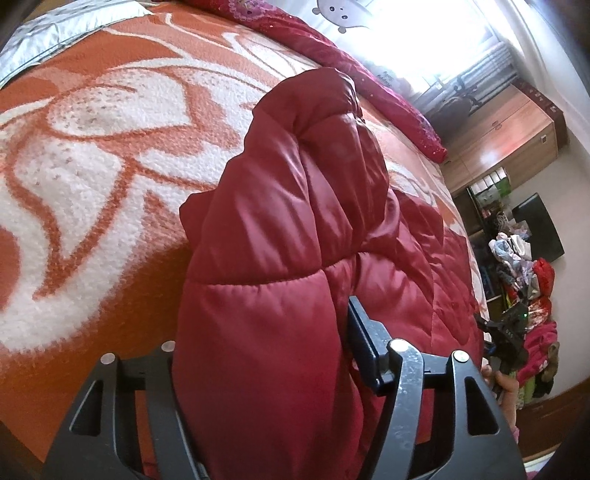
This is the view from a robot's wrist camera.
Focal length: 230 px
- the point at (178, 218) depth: 17.6 cm
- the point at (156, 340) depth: 12.5 cm
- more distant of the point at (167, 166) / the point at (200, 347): The point at (167, 166)
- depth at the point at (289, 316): 8.5 cm
